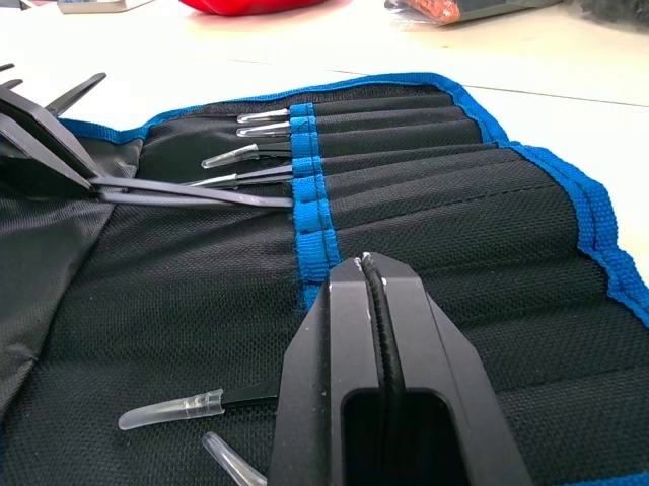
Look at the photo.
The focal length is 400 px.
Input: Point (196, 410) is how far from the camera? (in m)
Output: Roughly 0.099 meters.
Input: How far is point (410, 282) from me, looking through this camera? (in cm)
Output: Roughly 7.9 centimeters.
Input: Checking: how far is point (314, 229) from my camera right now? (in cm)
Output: Roughly 13.3 centimeters.
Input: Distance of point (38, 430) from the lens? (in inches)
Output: Roughly 4.0 inches.
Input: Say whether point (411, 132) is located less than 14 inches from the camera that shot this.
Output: Yes.
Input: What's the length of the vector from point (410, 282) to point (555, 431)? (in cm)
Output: Roughly 4.6 centimeters.
